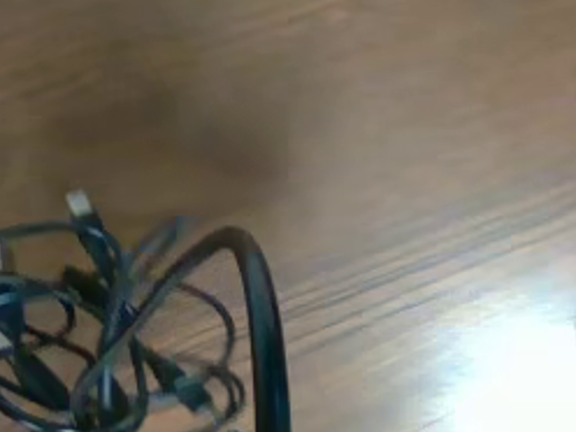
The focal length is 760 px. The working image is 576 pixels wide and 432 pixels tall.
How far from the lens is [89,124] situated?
38.8 cm

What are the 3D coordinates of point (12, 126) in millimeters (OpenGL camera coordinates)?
(-137, 45, -376)

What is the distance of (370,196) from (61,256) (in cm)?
17.3

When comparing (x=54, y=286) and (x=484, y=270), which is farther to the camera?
(x=484, y=270)

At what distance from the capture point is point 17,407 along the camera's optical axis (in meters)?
0.37

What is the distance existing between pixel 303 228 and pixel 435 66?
13.0 cm

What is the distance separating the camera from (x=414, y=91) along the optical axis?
44.8cm

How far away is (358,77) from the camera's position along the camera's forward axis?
17.20 inches

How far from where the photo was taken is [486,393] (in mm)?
450

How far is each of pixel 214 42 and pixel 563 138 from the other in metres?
0.23

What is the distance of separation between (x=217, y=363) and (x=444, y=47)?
0.23 metres

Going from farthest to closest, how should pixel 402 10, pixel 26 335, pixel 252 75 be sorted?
pixel 402 10
pixel 252 75
pixel 26 335

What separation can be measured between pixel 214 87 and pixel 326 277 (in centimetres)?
12.1

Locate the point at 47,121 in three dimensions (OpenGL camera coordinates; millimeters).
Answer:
(-121, 47, -381)

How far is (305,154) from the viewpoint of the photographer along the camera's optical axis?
1.389 ft

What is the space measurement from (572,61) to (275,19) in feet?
0.66

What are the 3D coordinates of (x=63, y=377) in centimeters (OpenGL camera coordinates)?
(-11.1, -8.0, -37.2)

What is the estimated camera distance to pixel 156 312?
39.1 centimetres

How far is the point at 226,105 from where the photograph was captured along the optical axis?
41.1 centimetres

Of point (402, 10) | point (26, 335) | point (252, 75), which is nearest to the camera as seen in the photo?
point (26, 335)

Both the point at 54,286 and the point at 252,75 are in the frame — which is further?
the point at 252,75

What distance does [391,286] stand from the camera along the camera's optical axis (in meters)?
0.43

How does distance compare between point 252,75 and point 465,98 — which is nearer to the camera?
point 252,75
